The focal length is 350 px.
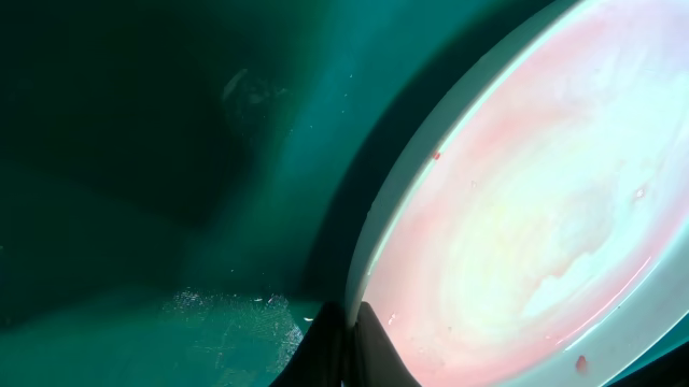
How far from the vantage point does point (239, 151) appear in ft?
0.25

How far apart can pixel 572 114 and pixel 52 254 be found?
0.14 m

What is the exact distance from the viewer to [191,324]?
0.297 ft

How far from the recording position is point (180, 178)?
0.242ft

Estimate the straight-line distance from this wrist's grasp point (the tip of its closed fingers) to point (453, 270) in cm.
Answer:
4.0

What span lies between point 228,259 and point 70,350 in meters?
0.04

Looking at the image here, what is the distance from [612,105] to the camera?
10.6 centimetres

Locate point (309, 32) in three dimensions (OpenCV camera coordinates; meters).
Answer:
(-0.007, -0.033, 0.070)

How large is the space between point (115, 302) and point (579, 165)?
0.14m

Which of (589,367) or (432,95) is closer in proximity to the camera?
(432,95)

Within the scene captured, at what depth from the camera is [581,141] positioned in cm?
10.7

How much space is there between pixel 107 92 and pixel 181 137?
1.4cm

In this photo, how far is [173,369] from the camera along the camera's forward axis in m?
0.10

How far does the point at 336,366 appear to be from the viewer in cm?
6.9

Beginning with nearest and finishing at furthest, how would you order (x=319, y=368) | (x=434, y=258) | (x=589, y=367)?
1. (x=319, y=368)
2. (x=434, y=258)
3. (x=589, y=367)

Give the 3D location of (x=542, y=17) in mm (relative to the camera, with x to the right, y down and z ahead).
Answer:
(49, -44, 86)

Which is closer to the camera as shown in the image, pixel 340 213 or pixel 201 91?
pixel 201 91

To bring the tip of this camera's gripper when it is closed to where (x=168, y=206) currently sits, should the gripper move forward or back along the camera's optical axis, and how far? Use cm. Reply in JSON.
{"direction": "back", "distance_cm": 2.0}

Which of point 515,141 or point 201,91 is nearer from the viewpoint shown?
point 201,91

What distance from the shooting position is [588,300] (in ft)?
0.50

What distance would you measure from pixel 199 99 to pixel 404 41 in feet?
0.14

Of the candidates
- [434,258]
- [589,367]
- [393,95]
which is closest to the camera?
[393,95]

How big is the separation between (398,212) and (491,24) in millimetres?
51

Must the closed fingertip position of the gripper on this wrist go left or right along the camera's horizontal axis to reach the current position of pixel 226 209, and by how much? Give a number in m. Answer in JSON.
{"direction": "left", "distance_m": 0.027}

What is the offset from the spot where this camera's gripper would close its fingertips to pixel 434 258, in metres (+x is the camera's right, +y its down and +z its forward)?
(0.027, -0.015, 0.010)

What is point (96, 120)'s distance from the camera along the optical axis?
64 millimetres

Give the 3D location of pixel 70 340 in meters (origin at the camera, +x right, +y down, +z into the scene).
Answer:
(-0.065, 0.034, 0.081)
